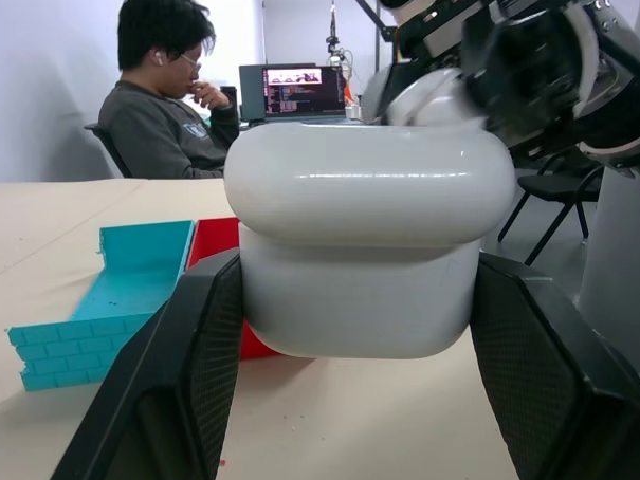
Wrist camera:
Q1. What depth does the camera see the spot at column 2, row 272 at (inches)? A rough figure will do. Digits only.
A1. 16

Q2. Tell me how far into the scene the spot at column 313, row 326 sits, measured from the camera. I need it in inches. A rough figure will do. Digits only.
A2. 3

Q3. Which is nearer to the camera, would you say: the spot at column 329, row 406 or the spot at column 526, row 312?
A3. spot at column 526, row 312

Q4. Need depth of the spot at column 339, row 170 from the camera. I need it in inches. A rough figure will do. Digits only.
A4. 3

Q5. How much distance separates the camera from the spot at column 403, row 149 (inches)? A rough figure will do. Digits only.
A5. 3

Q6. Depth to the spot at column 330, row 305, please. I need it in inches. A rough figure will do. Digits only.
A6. 3

